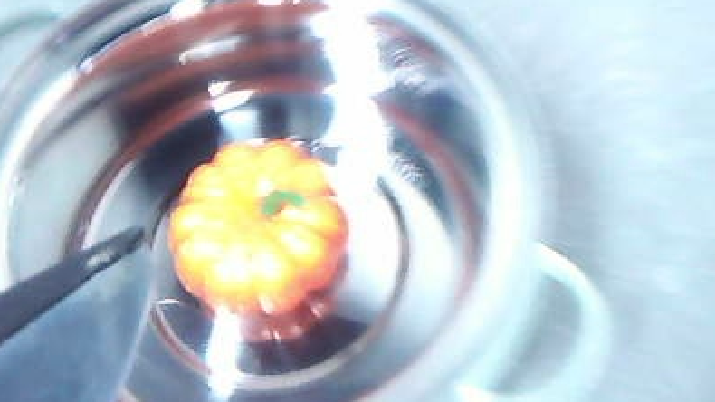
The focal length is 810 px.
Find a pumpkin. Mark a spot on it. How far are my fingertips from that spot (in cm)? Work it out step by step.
Where the fingertips would meet: at (439, 248), depth ≈ 13.4 cm
Pumpkin: at (257, 227), depth ≈ 35.3 cm
Forward = object depth - fingertip depth = 35.3 - 13.4 = 21.9 cm
Right of the fingertips ≈ -7.9 cm
Down from the fingertips ≈ 3.3 cm
Total distance = √(forward² + right² + down²) = √(21.9² + (-7.9)² + 3.3²) = 23.5 cm
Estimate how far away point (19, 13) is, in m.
0.52
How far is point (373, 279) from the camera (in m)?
0.42
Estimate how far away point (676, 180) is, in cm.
50.0
